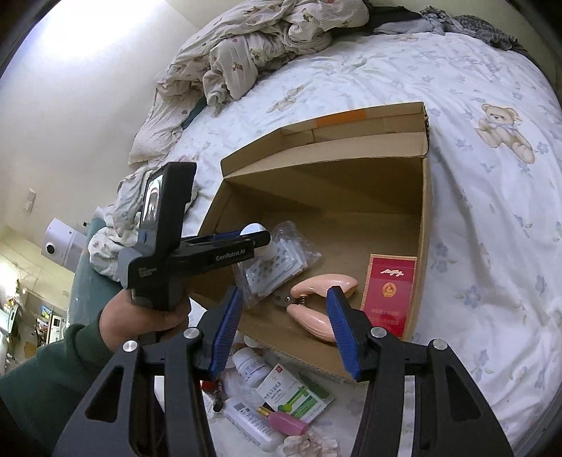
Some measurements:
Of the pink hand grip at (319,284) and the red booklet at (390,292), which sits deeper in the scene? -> The pink hand grip.
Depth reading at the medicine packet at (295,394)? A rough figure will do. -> 19 cm.
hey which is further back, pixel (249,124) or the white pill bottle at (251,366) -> Pixel (249,124).
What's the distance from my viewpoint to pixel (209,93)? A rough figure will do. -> 86 cm.
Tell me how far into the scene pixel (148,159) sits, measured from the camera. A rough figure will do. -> 115 cm.
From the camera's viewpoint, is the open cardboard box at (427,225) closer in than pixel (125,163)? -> Yes.
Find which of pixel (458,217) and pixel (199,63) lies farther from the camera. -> Pixel (199,63).
